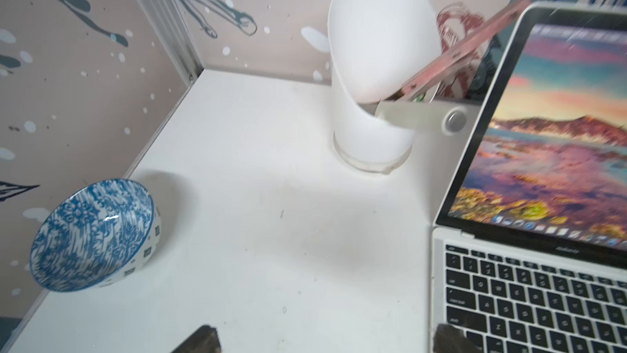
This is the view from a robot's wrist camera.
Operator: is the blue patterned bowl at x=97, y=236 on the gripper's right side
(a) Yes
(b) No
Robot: b
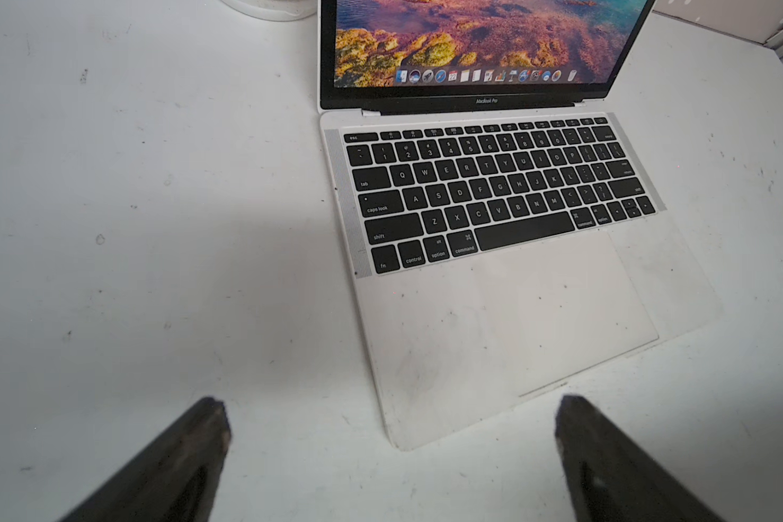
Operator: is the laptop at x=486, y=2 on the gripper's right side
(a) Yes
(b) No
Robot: a
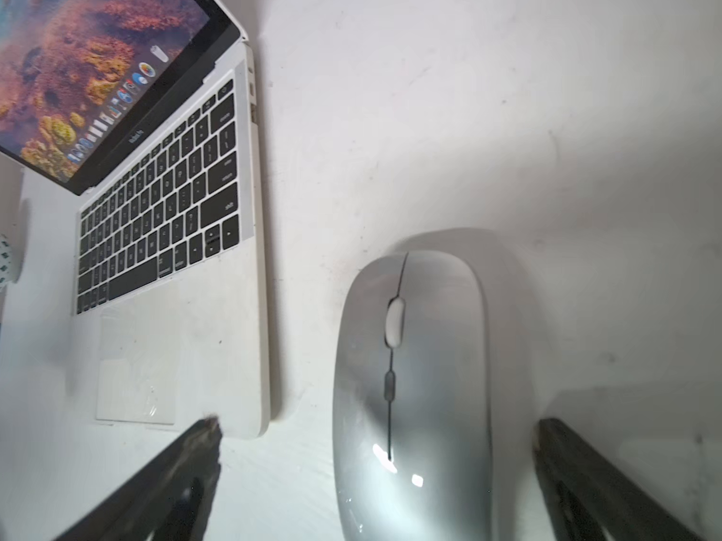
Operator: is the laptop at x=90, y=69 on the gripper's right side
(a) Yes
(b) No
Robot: b
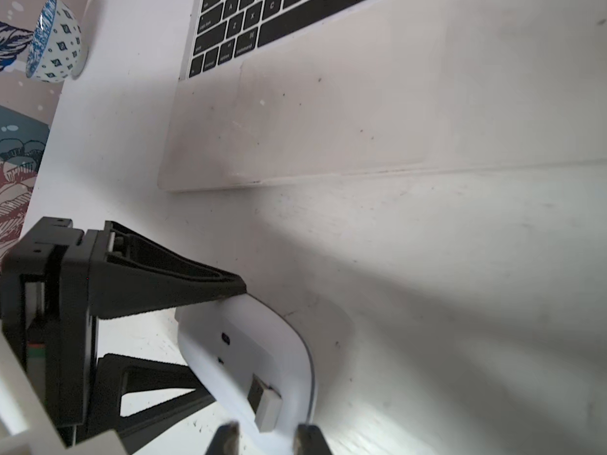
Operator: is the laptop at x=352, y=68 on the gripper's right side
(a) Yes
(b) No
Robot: a
